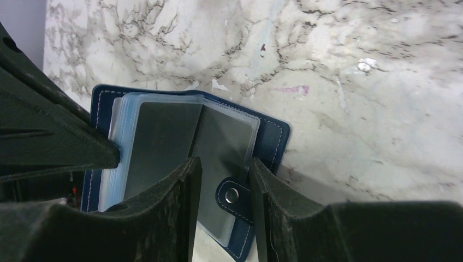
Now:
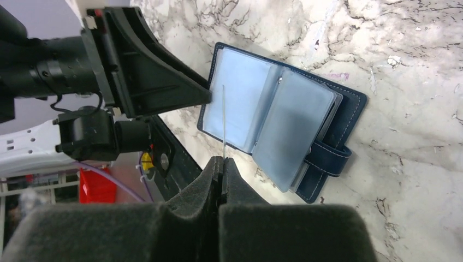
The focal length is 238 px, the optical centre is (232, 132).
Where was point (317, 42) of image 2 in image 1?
[263, 48]
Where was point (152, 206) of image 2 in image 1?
on the gripper
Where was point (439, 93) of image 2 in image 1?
[436, 106]
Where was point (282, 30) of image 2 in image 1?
[218, 35]
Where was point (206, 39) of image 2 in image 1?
[131, 53]
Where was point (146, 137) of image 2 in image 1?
[65, 180]
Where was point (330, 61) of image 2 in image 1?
[282, 71]
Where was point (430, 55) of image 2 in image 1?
[417, 55]
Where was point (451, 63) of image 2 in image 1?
[447, 63]
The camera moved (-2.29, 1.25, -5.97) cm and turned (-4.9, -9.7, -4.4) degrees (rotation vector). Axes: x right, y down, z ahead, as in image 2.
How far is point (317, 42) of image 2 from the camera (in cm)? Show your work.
Match in image 1: (263, 48)
Lens distortion: small
Corrected for the turn = (263, 48) rotated by (4.9, 9.7, 4.4) degrees = (315, 25)
Disparity in y = 25 - 42 = -17 px
Pixels from centre = 25 - 132 = -107 px
Depth = (focal length * move down - pixels from centre * move ahead) / disparity = (238 * 1.25 - (-107) * (-5.97)) / (-17) = (297.5 - 638.79) / (-17) = -341.29 / (-17) = 20.1 cm
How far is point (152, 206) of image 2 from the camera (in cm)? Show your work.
Match in image 1: it moves with the camera, so can't triangulate
Depth: about 3.4 cm
